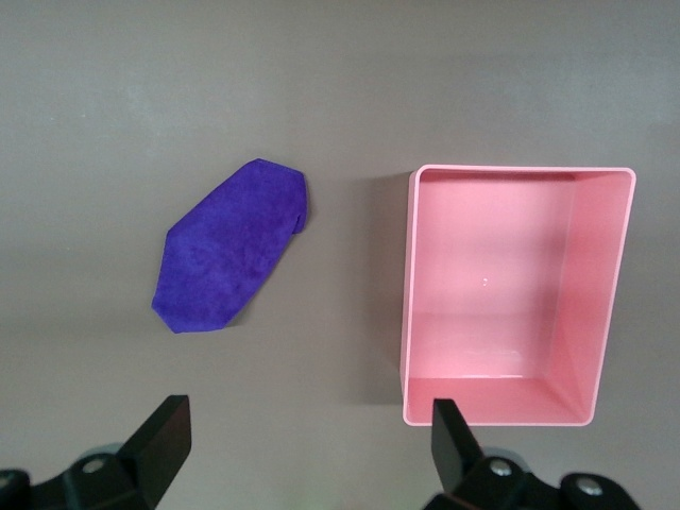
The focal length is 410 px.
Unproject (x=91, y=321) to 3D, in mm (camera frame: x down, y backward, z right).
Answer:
(94, -590, -363)

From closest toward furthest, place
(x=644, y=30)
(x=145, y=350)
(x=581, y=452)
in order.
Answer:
(x=644, y=30) → (x=145, y=350) → (x=581, y=452)

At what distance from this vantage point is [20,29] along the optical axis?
49.9 cm

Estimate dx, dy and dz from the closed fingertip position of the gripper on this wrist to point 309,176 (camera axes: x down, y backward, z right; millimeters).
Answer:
(-165, -379, -33)

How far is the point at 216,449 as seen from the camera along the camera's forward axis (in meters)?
0.641

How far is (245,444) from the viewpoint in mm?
639

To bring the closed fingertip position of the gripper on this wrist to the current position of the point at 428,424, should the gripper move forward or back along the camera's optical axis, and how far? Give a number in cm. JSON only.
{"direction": "forward", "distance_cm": 35.2}

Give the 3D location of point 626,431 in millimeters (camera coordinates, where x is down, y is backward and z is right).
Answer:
(273, -634, 441)

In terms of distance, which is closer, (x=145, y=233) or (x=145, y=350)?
(x=145, y=233)

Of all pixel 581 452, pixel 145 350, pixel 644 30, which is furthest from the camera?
pixel 581 452

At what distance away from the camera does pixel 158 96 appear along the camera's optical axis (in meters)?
0.517

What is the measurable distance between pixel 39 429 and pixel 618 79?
96.2 centimetres

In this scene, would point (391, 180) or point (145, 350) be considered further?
point (145, 350)

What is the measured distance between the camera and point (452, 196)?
54.5 centimetres

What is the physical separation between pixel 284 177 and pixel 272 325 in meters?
0.211

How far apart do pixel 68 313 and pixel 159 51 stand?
385 millimetres

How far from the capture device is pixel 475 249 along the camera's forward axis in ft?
1.842

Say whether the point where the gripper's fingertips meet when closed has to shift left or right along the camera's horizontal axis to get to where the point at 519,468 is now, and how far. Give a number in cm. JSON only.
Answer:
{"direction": "right", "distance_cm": 5.6}

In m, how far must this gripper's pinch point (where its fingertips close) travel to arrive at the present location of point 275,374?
0.470

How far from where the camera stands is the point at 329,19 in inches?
19.57

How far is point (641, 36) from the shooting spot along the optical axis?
502 mm

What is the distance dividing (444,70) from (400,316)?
33.0 cm

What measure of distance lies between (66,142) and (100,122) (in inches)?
2.12

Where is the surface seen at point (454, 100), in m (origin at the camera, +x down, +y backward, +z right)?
(-0.198, -0.519, 0.141)

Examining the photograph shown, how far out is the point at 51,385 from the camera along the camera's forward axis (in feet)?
2.014

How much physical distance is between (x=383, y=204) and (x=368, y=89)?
146 millimetres

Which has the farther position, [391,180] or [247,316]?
[247,316]
